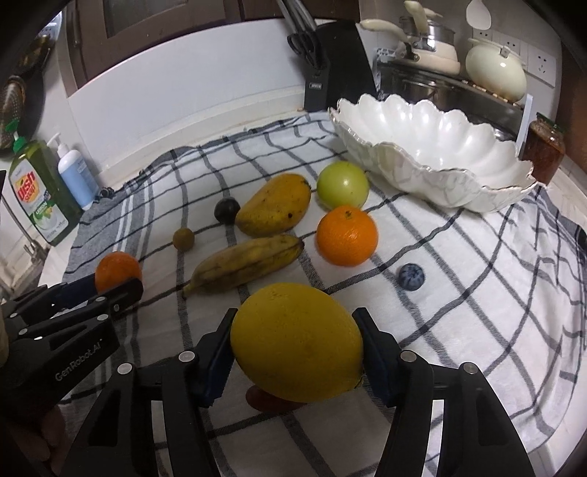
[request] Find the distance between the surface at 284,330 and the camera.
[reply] Somewhere near 78 millimeters.
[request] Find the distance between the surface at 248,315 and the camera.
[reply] Somewhere near 87 millimeters.
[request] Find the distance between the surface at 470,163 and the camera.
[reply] Somewhere near 257 millimeters.
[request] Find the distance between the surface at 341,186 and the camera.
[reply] Somewhere near 185 millimeters.
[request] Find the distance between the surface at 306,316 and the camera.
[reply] Somewhere near 82 millimeters.
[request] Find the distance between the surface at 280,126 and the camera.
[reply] Somewhere near 373 millimeters.
